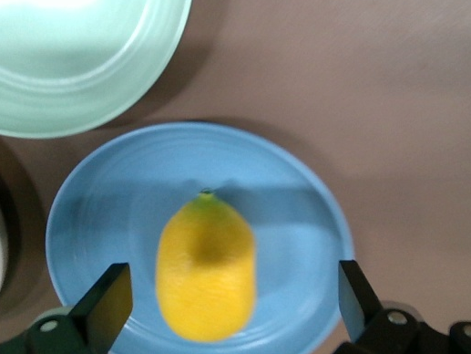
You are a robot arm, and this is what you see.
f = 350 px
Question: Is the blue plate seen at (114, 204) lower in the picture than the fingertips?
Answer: No.

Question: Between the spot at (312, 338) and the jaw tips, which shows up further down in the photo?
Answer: The spot at (312, 338) is further down in the photo.

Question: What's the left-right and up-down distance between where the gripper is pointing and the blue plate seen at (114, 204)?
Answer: To center the blue plate seen at (114, 204) on the tool axis, the gripper moves 87 millimeters left and 5 millimeters up.

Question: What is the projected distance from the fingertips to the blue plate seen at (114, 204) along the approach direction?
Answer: The approach depth from the fingertips to the blue plate seen at (114, 204) is about 77 millimeters.

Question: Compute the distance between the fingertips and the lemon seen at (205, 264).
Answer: The gap between the jaw tips and the lemon seen at (205, 264) is about 29 millimeters.

